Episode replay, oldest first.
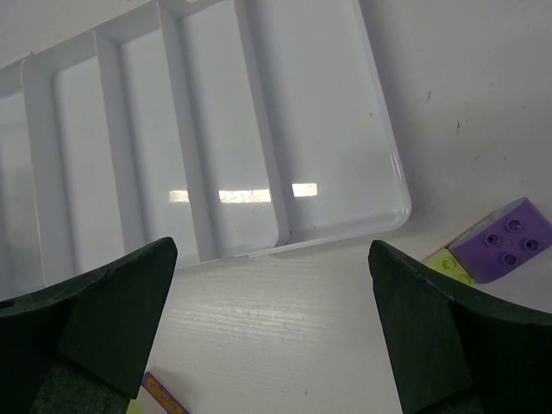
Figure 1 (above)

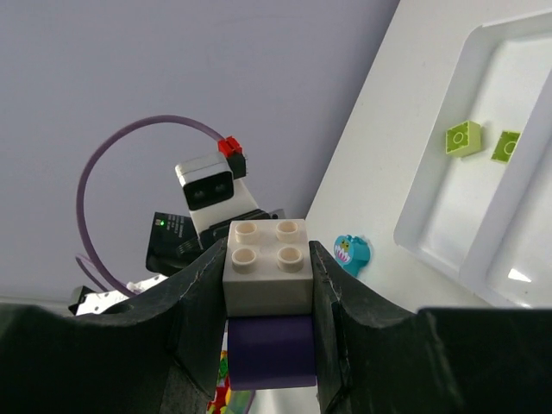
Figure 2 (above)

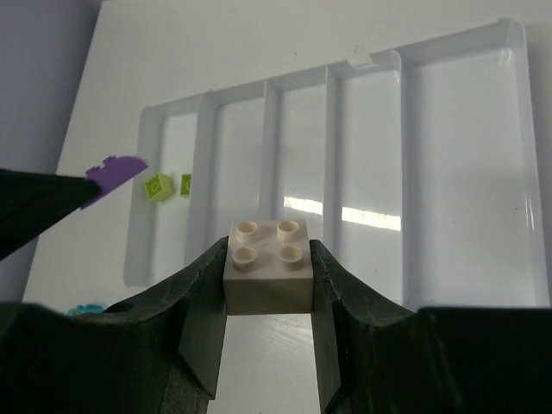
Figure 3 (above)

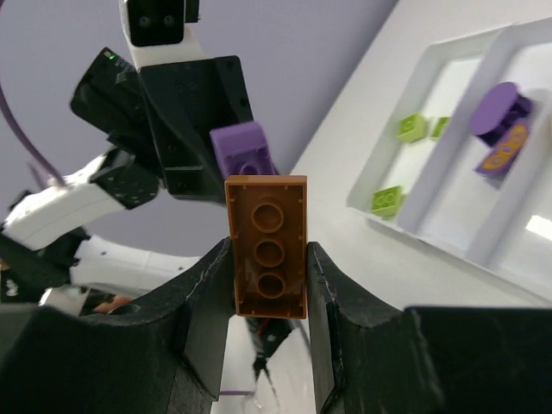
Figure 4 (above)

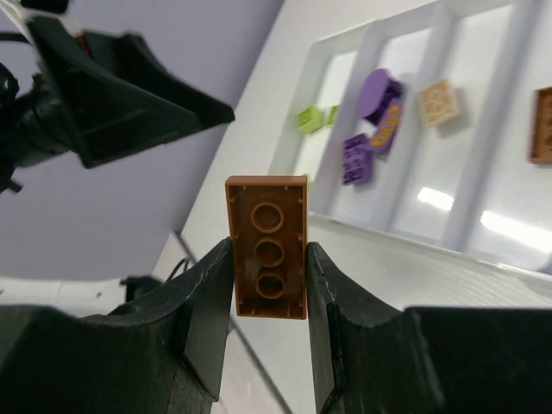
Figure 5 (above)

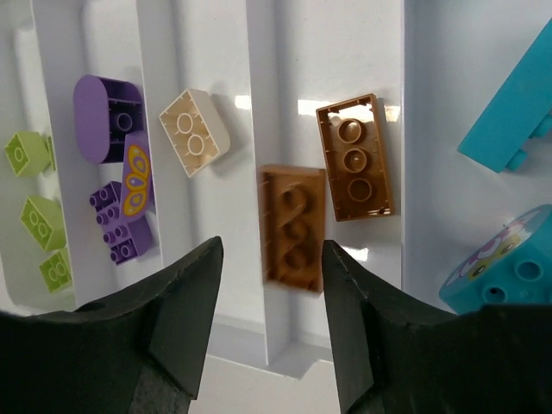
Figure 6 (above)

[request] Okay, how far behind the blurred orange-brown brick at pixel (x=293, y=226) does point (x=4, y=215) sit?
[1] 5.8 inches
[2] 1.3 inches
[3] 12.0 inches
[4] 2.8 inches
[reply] 1
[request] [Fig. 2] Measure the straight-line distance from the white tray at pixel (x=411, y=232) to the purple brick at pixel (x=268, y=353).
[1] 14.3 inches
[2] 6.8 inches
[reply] 1
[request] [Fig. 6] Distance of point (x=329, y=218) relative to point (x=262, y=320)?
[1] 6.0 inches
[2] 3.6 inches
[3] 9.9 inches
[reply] 2
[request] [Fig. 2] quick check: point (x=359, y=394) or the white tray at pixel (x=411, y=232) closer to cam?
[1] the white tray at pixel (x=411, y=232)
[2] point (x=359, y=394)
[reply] 2
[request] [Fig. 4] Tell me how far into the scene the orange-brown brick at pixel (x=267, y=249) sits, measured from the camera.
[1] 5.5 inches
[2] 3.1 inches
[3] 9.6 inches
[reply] 1
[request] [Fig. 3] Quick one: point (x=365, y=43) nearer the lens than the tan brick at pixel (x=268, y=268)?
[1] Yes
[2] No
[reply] 2
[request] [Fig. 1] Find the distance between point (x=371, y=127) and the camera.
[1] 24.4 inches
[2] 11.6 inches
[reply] 2
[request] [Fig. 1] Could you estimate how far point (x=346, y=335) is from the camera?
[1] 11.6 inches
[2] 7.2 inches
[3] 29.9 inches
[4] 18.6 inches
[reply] 1
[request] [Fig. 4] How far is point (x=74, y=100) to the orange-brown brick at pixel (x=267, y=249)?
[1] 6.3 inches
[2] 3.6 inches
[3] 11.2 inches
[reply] 3
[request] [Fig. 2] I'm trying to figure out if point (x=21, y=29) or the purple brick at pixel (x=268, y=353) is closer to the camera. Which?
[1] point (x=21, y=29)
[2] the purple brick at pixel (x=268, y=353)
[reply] 2
